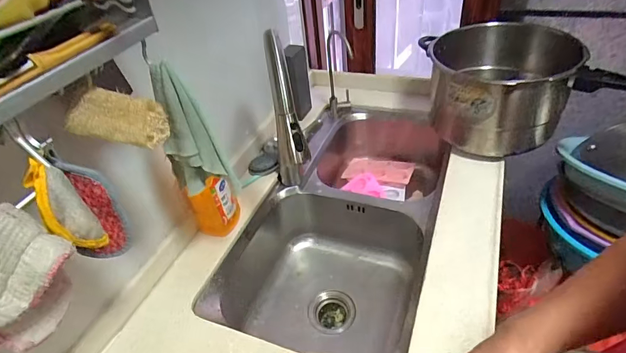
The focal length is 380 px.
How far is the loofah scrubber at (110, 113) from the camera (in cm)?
44.1
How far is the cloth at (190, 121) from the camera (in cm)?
57.2
